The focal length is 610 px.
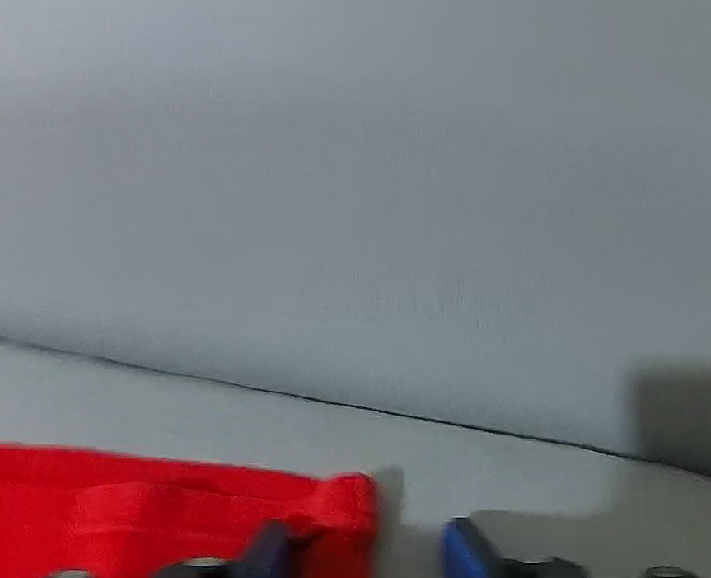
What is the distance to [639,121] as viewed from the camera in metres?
0.16

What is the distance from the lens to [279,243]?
7.81 inches

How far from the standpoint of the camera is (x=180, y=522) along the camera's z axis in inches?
6.34

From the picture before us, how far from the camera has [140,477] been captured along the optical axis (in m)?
0.18

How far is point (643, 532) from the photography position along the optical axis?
0.16 m

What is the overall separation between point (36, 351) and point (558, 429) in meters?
0.21

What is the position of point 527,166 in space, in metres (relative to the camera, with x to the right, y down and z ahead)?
(0.050, -0.037, 0.174)

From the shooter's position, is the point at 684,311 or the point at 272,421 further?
the point at 272,421

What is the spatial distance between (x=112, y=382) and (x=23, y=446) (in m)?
0.04

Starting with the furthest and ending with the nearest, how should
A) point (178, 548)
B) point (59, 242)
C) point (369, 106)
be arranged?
point (59, 242), point (369, 106), point (178, 548)

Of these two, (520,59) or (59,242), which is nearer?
(520,59)

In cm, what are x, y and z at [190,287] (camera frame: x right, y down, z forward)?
(-5.8, -0.2, 21.1)

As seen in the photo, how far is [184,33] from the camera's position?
0.604 ft

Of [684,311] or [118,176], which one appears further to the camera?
[118,176]

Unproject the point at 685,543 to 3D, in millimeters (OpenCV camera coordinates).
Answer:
(102, 75, 158)

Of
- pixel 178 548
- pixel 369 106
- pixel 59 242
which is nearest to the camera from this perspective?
pixel 178 548

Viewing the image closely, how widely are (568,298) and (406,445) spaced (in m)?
0.07

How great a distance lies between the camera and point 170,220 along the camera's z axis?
20.5cm

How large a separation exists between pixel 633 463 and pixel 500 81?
0.13m

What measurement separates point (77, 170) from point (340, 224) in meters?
0.10

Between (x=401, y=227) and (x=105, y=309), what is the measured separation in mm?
119

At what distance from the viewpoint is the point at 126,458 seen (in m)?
0.18

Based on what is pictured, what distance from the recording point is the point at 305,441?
0.19 m
